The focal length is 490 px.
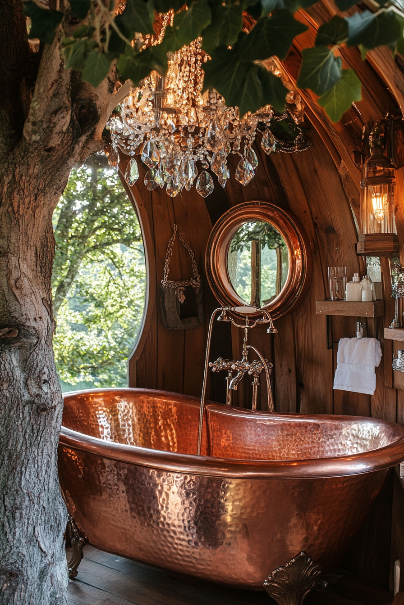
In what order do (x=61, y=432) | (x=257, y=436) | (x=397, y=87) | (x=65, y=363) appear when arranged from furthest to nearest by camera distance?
(x=65, y=363)
(x=257, y=436)
(x=61, y=432)
(x=397, y=87)

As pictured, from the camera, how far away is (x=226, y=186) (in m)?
2.94

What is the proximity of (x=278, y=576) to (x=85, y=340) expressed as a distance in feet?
12.1

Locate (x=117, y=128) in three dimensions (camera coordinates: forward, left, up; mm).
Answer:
(2184, 377, 779)

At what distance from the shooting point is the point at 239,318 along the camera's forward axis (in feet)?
9.68

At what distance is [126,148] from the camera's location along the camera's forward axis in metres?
2.23

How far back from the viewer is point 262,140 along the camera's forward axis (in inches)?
85.6

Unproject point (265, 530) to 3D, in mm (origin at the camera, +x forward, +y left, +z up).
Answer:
(1768, -231, -827)

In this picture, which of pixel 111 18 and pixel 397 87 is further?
pixel 397 87

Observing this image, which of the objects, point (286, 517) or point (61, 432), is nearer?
point (286, 517)

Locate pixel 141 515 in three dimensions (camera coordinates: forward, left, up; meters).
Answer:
(1.93, 0.24, -0.85)

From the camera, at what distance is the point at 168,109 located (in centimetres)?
206

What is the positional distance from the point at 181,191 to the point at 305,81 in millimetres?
2517

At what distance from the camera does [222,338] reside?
3.06 meters

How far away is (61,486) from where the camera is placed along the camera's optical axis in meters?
2.13

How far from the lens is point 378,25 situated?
52 centimetres

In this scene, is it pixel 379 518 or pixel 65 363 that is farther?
pixel 65 363

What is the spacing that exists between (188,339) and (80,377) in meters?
2.40

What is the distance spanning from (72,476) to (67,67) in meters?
1.87

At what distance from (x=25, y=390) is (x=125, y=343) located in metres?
4.14

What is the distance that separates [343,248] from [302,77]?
2.11 metres

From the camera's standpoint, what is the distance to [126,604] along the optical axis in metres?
2.05

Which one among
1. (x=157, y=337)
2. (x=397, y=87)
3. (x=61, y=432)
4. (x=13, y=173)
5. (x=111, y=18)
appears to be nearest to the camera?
(x=111, y=18)
